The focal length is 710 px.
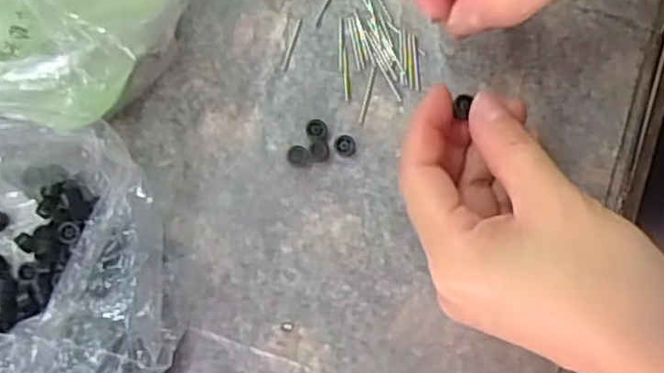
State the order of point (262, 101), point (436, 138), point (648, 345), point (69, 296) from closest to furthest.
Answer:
point (648, 345) → point (436, 138) → point (69, 296) → point (262, 101)

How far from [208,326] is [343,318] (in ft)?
0.183

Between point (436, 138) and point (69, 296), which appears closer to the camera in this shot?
point (436, 138)

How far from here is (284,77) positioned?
31.4 cm

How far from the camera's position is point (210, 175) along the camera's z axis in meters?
0.308

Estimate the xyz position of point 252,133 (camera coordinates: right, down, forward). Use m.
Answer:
(-0.034, -0.023, 0.310)

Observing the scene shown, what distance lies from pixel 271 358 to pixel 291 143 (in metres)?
0.090

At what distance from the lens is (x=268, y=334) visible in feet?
0.966

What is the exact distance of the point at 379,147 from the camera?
12.06 inches

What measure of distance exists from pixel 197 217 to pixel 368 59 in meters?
0.100

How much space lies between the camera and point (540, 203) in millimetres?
229

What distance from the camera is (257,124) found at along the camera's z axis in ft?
1.020

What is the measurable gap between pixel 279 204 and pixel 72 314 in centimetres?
9.2

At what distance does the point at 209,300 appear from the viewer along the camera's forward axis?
0.976 feet

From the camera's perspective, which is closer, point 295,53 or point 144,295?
point 144,295

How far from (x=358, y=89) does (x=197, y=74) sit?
0.072 metres

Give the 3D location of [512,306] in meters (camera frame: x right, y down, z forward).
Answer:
(0.057, 0.038, 0.222)

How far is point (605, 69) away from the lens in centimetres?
30.7

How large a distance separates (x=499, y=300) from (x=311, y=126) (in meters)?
0.119

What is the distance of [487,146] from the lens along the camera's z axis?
0.248 m

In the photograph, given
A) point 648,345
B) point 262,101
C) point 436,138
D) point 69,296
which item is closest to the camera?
point 648,345

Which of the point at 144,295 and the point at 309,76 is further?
the point at 309,76

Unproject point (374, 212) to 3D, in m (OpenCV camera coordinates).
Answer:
(0.018, 0.011, 0.302)
